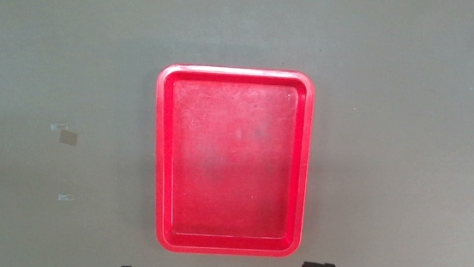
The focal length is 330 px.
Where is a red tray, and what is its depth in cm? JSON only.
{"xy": [229, 160], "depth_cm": 60.3}
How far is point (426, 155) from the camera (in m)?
0.61
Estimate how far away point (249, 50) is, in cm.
56.8
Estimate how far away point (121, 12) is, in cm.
55.3
